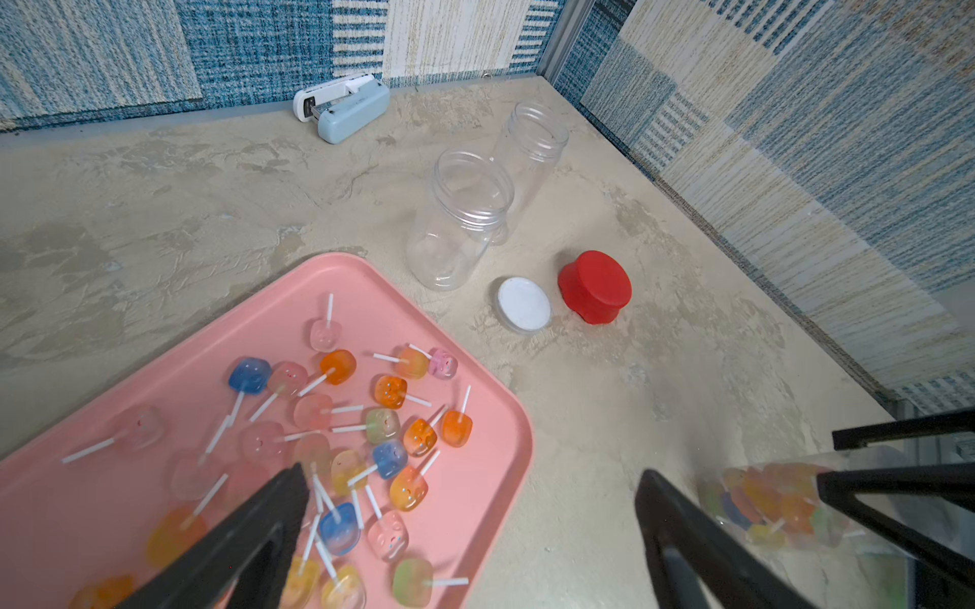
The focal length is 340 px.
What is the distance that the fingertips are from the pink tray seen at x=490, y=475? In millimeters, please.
160 mm.
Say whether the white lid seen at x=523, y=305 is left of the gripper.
No.
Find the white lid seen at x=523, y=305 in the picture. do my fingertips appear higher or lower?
Lower.
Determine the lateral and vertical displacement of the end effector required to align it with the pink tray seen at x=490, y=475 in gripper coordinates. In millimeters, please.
Right: 14 mm, down: 126 mm.
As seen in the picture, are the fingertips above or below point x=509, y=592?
Above.
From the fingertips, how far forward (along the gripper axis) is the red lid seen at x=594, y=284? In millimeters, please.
241 mm.
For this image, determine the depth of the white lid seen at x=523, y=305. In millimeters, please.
317 mm.
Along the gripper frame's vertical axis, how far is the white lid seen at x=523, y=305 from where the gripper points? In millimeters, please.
Down: 63 mm.
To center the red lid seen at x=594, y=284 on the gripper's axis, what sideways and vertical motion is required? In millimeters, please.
Right: 121 mm, down: 55 mm.
